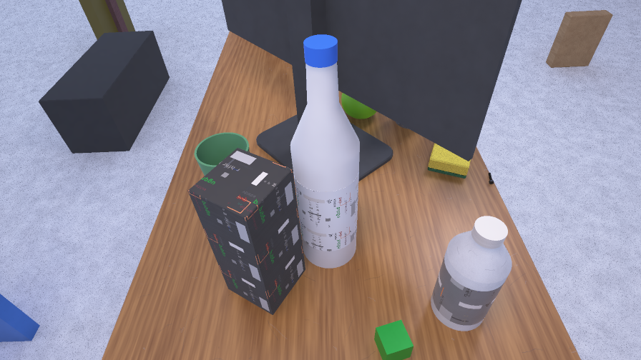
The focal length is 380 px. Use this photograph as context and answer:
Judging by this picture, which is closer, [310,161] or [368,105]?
[310,161]

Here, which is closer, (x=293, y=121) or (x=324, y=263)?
(x=324, y=263)

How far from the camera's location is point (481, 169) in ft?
2.10

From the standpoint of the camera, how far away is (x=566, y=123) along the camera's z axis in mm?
2178

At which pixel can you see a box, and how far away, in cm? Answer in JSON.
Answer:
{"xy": [252, 226], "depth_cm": 35.4}

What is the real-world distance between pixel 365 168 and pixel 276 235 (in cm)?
28.0

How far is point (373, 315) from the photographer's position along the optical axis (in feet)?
1.52

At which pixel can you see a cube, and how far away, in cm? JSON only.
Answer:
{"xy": [393, 341], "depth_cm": 40.8}

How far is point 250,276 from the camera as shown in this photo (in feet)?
1.39

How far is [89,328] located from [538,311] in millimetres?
1531

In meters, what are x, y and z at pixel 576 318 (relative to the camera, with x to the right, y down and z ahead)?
(0.923, 0.499, 1.360)

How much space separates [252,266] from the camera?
403mm

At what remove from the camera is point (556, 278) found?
1478 mm

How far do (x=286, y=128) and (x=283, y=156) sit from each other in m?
0.08

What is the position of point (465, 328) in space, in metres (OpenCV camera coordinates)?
(0.169, 0.173, 0.439)

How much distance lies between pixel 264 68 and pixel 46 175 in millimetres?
1773

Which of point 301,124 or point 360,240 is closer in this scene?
point 301,124

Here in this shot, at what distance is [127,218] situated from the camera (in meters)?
1.80

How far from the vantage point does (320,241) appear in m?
0.47

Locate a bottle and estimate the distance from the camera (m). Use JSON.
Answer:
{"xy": [325, 162], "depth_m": 0.382}
